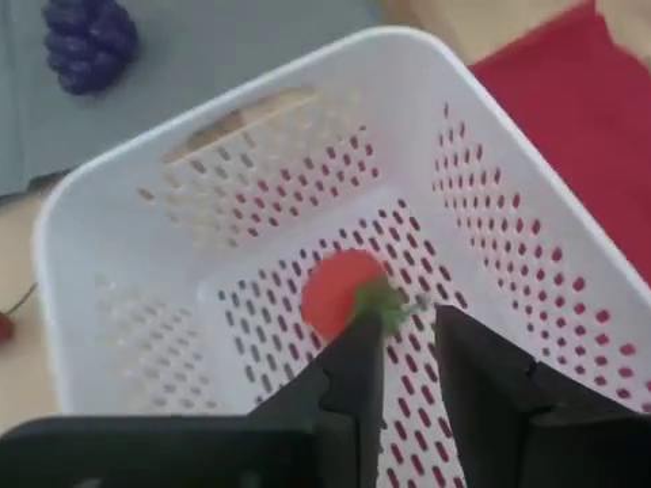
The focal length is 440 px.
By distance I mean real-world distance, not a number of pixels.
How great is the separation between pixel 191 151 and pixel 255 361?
96mm

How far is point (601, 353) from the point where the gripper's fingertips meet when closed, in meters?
0.070

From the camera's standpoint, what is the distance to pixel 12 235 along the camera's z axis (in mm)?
264

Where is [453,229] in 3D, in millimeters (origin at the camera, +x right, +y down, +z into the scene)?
(59, -7, 199)

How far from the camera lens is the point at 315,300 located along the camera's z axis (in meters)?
0.183

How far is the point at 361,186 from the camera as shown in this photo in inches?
8.54

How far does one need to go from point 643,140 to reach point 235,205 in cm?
20.0

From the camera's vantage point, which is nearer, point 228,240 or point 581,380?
point 581,380

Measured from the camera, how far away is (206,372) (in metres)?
0.195

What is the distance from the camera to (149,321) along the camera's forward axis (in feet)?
0.574

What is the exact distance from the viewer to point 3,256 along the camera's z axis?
10.20 inches

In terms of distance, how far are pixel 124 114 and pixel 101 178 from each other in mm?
142

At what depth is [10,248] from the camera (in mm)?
260

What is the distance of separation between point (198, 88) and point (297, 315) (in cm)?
15.9

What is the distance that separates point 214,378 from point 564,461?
0.173m

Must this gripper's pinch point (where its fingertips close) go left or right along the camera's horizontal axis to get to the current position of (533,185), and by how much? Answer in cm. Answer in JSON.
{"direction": "right", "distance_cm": 4.1}

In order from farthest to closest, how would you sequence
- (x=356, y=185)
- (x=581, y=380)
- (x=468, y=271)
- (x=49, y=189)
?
(x=49, y=189) > (x=356, y=185) > (x=468, y=271) > (x=581, y=380)

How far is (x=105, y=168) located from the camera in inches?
6.15

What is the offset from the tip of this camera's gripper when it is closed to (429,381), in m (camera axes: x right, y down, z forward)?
(0.023, 0.039, 0.075)

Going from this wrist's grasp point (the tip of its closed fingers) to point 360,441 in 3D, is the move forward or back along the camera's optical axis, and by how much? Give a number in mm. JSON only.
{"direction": "back", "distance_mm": 53}

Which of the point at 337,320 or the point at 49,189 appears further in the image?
the point at 49,189

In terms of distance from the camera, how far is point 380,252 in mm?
210

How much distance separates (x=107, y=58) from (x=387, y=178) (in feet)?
0.624

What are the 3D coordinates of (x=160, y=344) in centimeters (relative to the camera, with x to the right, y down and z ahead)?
(-6.2, 3.8, 17.3)

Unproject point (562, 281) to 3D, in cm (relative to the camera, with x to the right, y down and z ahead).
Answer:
(7.7, 1.2, 13.6)

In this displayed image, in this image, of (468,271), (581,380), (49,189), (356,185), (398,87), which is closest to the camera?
(581,380)

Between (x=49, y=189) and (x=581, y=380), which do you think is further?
(x=49, y=189)
